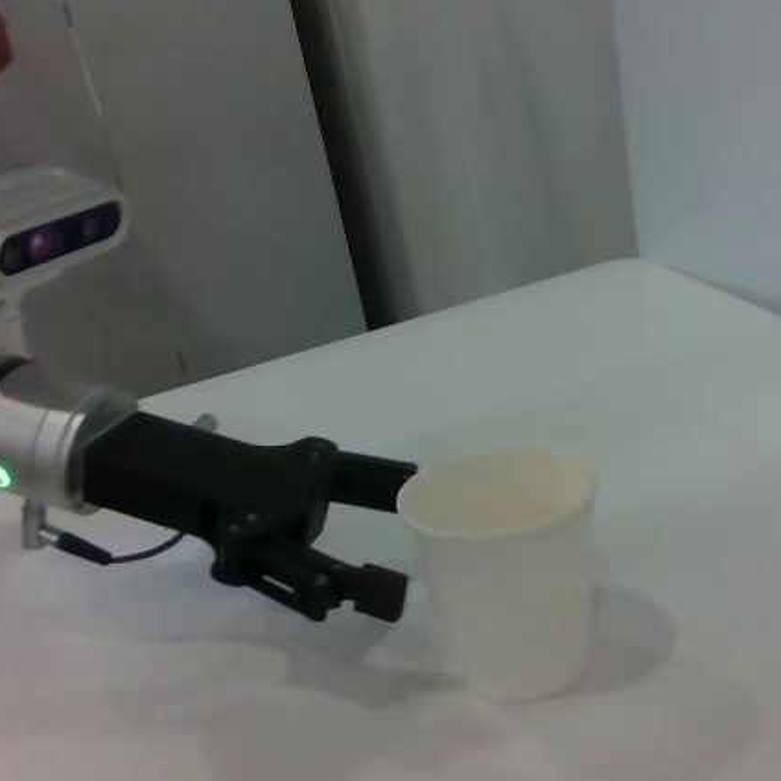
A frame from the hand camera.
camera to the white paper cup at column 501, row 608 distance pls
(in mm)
Roughly 412 mm.
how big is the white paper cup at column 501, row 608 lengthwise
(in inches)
Around 4 in, longest side.
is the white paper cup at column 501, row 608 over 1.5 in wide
Yes
